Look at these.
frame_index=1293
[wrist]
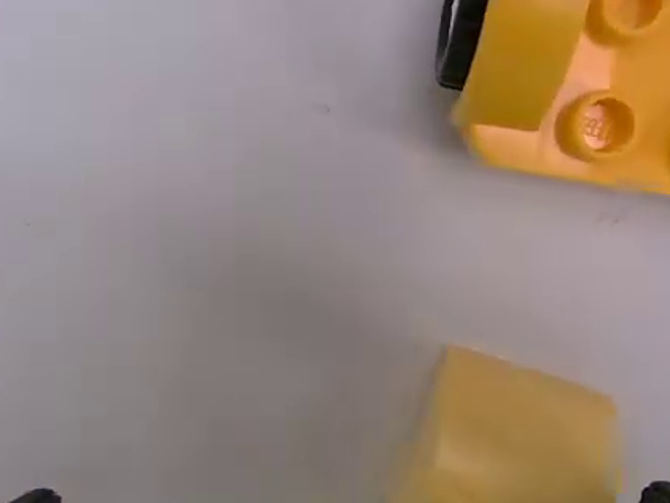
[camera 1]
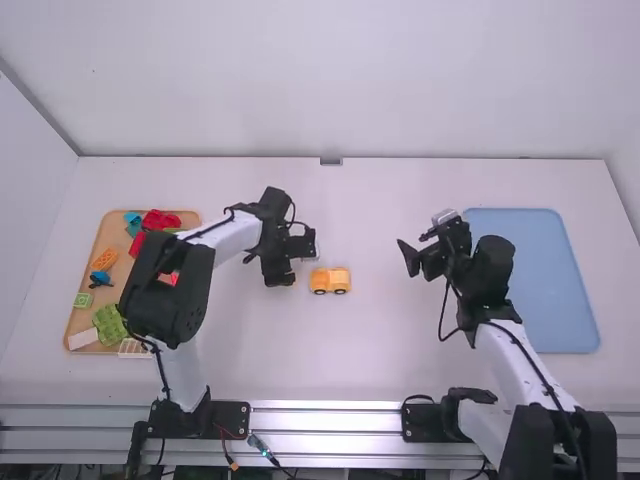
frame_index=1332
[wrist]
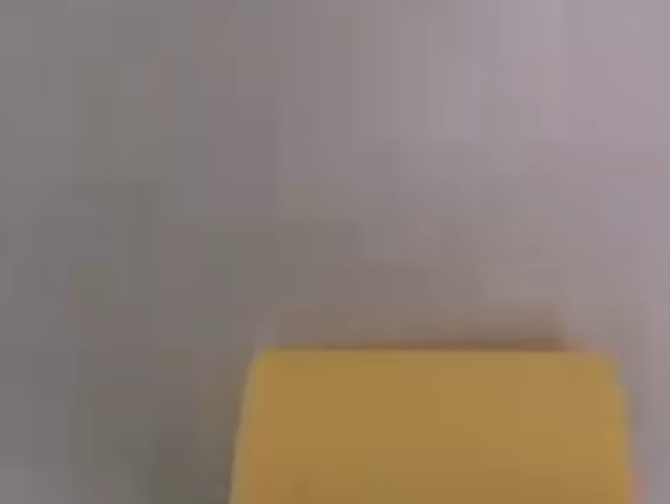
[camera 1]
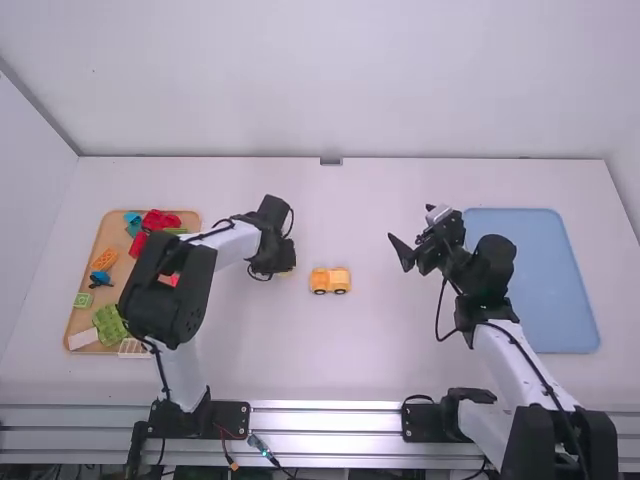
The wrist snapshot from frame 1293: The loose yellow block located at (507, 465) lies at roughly 9.4 cm from the camera.
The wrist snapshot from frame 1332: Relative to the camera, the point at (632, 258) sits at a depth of 9.3 cm.
